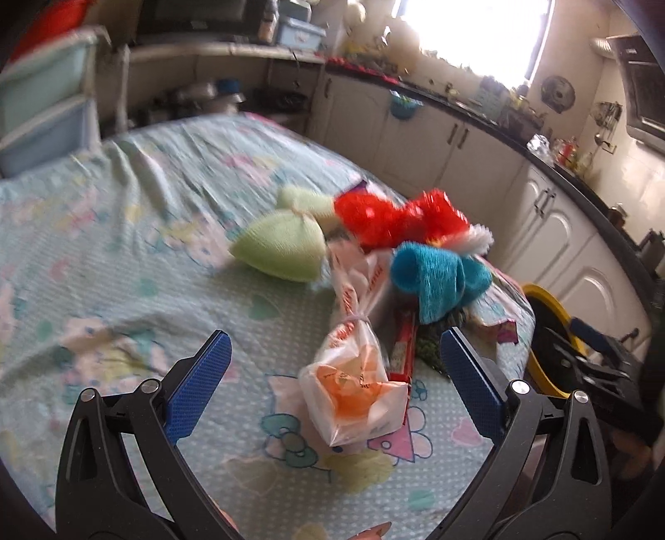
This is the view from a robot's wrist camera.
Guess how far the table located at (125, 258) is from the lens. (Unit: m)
0.196 metres, roughly.

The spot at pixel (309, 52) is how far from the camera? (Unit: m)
Close to 1.056 metres.

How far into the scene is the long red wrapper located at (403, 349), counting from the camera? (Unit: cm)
Roughly 18.7 centimetres.

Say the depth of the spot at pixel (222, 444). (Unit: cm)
12.3 centimetres or so.

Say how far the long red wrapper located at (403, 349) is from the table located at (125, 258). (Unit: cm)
That's roughly 27.4 centimetres.

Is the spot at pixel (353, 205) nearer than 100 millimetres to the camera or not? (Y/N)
N

